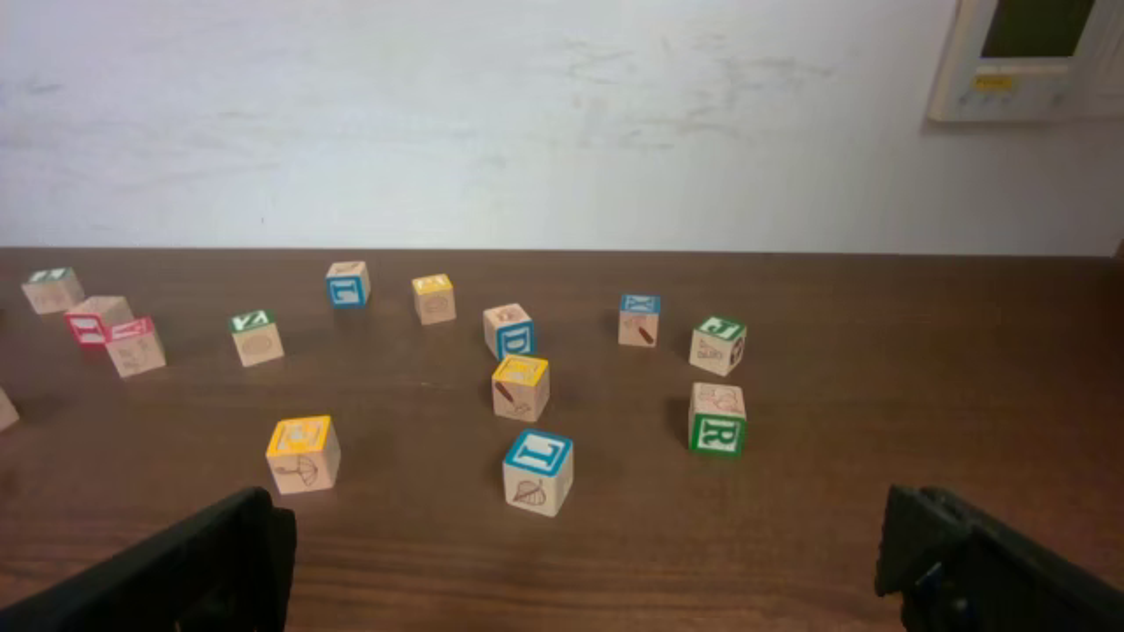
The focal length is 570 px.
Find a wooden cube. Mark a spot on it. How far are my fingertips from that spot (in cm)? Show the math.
Where the fingertips would meet: pixel (555, 523), depth ≈ 9.5 cm
Wooden cube: pixel (302, 455), depth ≈ 31.5 cm
Forward = object depth - fingertip depth = 31.5 - 9.5 = 22.0 cm
Right of the fingertips ≈ -14.1 cm
Down from the fingertips ≈ 4.4 cm
Distance = √(forward² + right² + down²) = √(22.0² + (-14.1)² + 4.4²) = 26.5 cm
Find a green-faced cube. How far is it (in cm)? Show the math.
Location: (720, 334)
Edges: (711, 371), (724, 318)
Size in pixels = √((724 - 711)² + (371 - 318)²) = 55 px
Physical size ≈ 4.2 cm
Distance from the camera = focal length · physical size / size in pixels = 570 · 4.2 / 55 = 43.5 cm
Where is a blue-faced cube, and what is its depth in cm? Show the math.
Location: (348, 280)
Edges: (346, 261), (349, 305)
Size in pixels = √((349 - 346)² + (305 - 261)²) = 44 px
Physical size ≈ 4.1 cm
Distance from the camera = focal length · physical size / size in pixels = 570 · 4.1 / 44 = 53.1 cm
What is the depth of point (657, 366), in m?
0.44
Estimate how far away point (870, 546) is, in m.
0.09
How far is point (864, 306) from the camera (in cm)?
52.0
